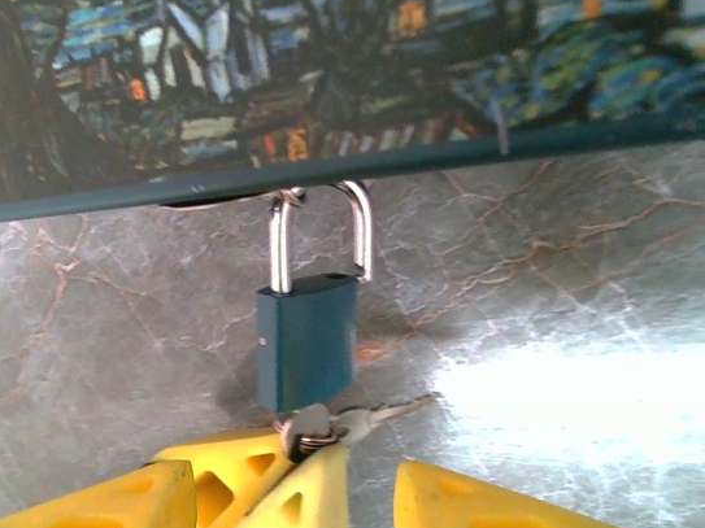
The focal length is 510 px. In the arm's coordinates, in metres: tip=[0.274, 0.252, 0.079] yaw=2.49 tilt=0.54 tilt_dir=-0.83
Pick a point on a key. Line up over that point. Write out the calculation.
Key: at (309, 430)
Where the gripper would land: (406, 352)
Offset right in the image ≈ -0.007 m
Offset up in the image ≈ -0.001 m
Image right, in the arm's axes = (cos(yaw), sin(yaw)) = (cos(2.49), sin(2.49)) = (-0.795, 0.606)
Image up, in the arm's axes = (-sin(yaw), cos(yaw)) = (-0.606, -0.795)
Move = offset right · image right + offset up · image up = -0.007 · (-0.795, 0.606) + (-0.001) · (-0.606, -0.795) = (0.006, -0.003) m
Target = tip + move = (0.274, 0.252) + (0.006, -0.003) = (0.280, 0.249) m
Distance to move = √(0.006² + (-0.003)²) = 0.007 m
Lined up to begin with (within 0.02 m)? 0.007 < 0.02, so yes
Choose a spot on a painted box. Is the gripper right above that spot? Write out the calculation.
Painted box: at (200, 78)
Where the gripper would land: (406, 352)
Offset right in the image ≈ -0.007 m
Offset up in the image ≈ 0.069 m
Image right, in the arm's axes = (cos(yaw), sin(yaw)) = (cos(2.49), sin(2.49)) = (-0.795, 0.606)
Image up, in the arm's axes = (-sin(yaw), cos(yaw)) = (-0.606, -0.795)
Move = offset right · image right + offset up · image up = -0.007 · (-0.795, 0.606) + 0.069 · (-0.606, -0.795) = (-0.036, -0.059) m
Target = tip + move = (0.274, 0.252) + (-0.036, -0.059) = (0.238, 0.193) m
Distance to move = √((-0.036)² + (-0.059)²) = 0.069 m
Lined up (within 0.02 m)? 0.069 ≥ 0.02, so no
